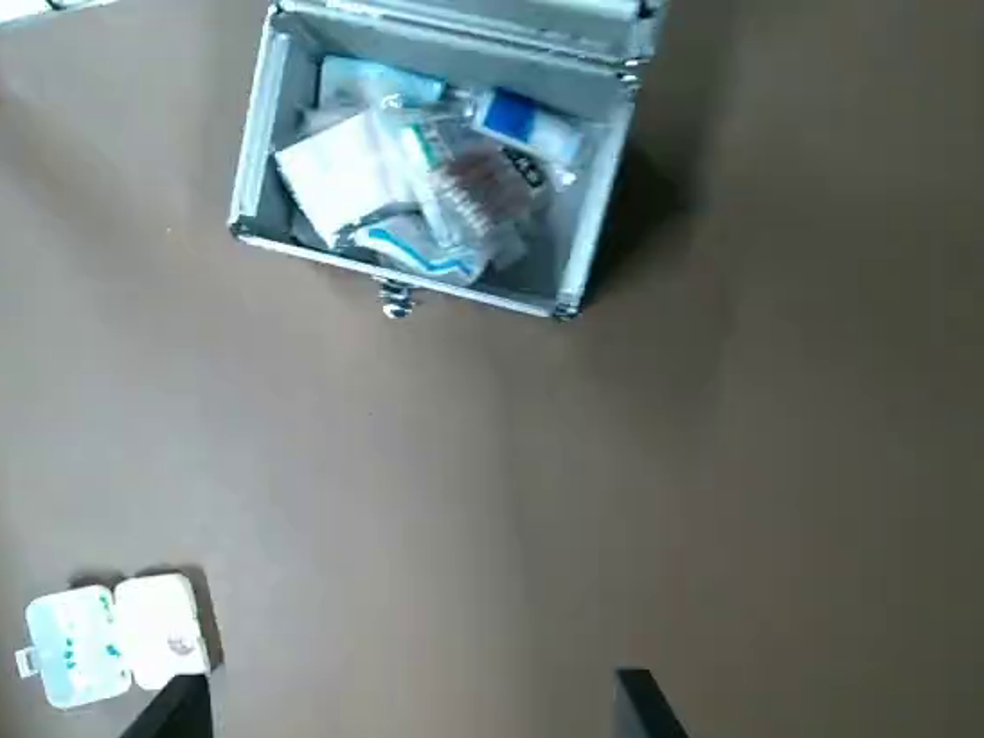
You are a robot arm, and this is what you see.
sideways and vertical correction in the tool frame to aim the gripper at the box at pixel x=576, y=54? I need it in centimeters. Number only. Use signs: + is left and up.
[-8.2, 25.9]
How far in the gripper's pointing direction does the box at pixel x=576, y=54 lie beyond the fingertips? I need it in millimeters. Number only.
312
